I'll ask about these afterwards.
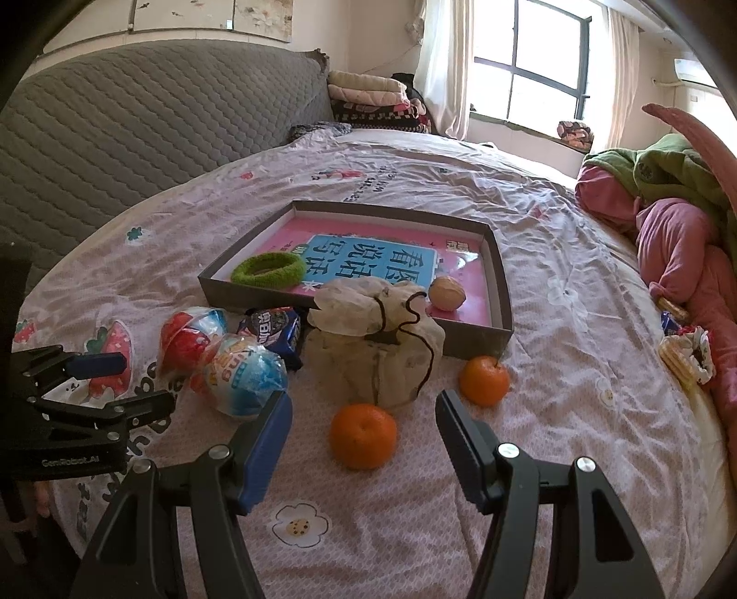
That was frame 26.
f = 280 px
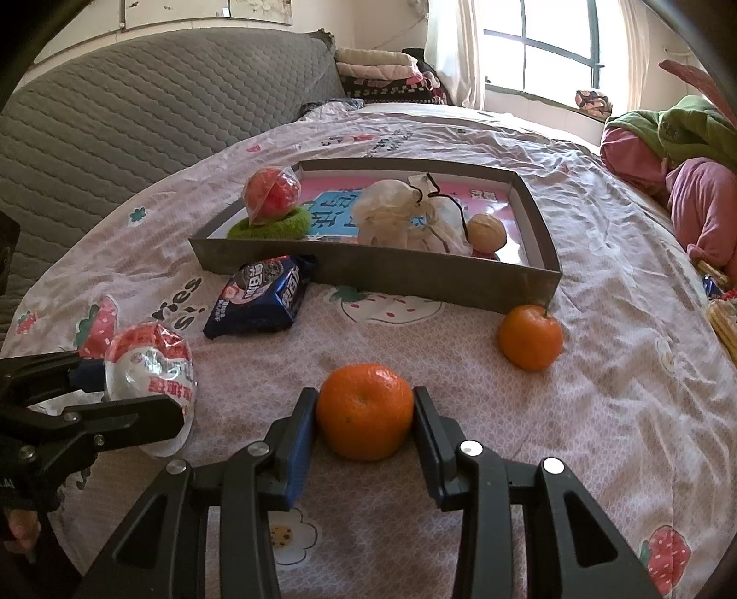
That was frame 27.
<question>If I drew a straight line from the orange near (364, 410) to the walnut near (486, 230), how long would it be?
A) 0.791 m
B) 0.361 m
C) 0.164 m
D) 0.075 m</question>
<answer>C</answer>
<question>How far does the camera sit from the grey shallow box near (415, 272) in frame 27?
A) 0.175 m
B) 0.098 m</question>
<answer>A</answer>
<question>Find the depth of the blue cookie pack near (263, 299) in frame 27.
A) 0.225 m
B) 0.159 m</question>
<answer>B</answer>
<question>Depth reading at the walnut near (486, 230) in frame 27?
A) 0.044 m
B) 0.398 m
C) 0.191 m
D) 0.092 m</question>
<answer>C</answer>
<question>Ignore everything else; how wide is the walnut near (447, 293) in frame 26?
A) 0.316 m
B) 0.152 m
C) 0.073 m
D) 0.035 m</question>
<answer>D</answer>
